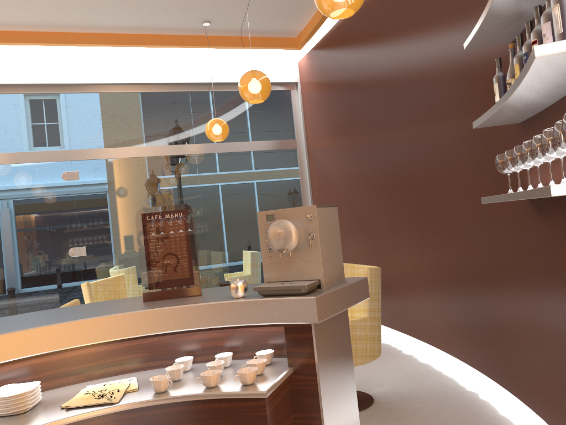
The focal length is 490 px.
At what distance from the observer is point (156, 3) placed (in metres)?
5.53

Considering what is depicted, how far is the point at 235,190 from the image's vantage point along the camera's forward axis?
23.4ft

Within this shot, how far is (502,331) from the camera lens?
330 cm

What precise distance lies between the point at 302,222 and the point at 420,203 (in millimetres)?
2833

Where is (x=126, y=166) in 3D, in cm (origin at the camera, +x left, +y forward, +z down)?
(213, 666, -63)

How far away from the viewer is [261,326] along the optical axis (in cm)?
195

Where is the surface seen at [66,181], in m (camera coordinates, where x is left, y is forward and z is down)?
(2.84, 6.41, -0.41)

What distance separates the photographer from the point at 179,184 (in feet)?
22.6

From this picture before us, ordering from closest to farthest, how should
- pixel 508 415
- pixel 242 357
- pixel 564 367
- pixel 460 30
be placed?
pixel 242 357 → pixel 564 367 → pixel 508 415 → pixel 460 30

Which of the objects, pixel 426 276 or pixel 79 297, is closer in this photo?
pixel 426 276

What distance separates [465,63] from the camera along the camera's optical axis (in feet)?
11.3

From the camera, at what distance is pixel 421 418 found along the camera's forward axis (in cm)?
325

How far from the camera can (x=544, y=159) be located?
198 cm

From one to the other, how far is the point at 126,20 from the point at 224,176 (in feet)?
7.82

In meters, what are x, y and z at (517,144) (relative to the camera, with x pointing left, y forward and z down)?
(-1.33, 2.78, -0.39)

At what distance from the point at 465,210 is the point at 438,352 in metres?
1.68

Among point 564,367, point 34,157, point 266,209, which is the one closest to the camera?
point 564,367

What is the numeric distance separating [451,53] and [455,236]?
4.62ft

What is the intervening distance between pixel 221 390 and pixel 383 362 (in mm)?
3181

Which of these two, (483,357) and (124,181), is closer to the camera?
(483,357)

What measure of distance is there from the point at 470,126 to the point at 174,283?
7.89ft

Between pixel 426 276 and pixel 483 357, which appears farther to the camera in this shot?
pixel 426 276

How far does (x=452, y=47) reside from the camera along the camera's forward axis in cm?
364
